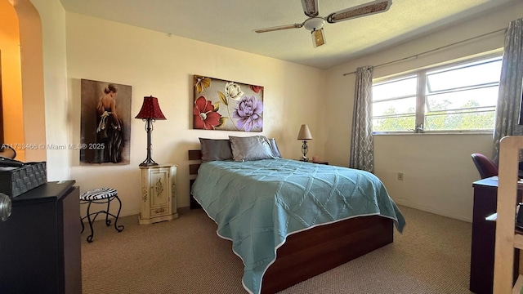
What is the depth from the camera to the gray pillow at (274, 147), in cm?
352.0
